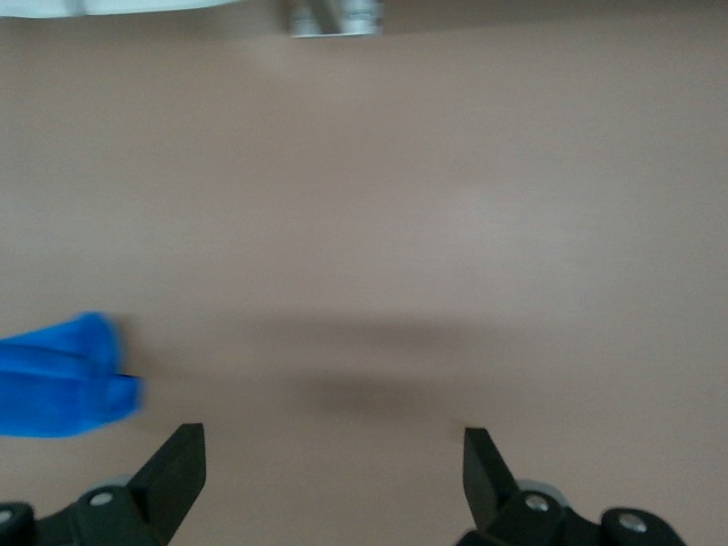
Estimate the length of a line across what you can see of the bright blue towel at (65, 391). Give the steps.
Actual span: about 12.2 cm
Edge pixels: (45, 329), (78, 432)
Span in the image = sqrt((78 - 45)^2 + (432 - 329)^2) = 108 px
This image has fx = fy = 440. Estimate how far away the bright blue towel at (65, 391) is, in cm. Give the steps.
Distance = focal length * actual span / span in the image = 440 * 12.2 / 108 = 49.7 cm
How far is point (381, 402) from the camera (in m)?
0.47
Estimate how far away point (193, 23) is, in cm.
51.3
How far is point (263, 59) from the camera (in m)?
0.50
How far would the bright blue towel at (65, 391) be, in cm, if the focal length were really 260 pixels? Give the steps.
Distance = focal length * actual span / span in the image = 260 * 12.2 / 108 = 29.4 cm
